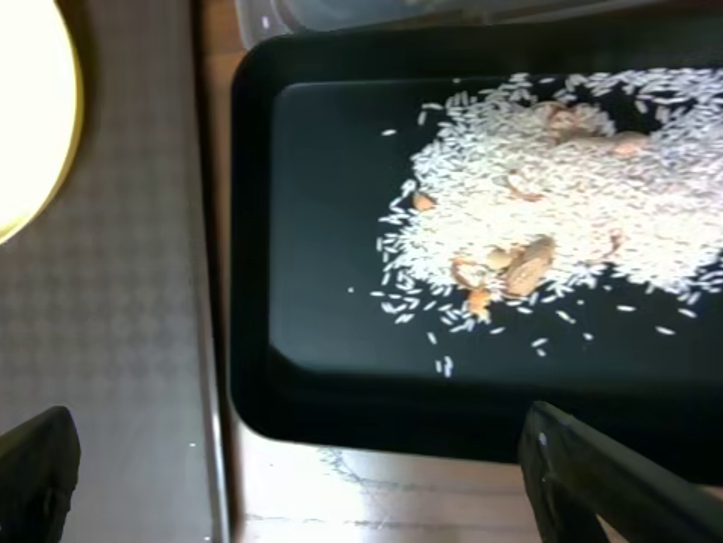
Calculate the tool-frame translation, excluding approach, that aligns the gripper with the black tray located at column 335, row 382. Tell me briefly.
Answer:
Shift 2.4 cm to the right and 9.4 cm down.
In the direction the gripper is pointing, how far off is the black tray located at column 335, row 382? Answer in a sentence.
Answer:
For the fingertips to be even with the black tray, the arm must advance 14.4 cm.
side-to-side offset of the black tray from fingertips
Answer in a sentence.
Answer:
Seen from the wrist camera, the black tray is offset from the fingertips by 2.4 cm to the right.
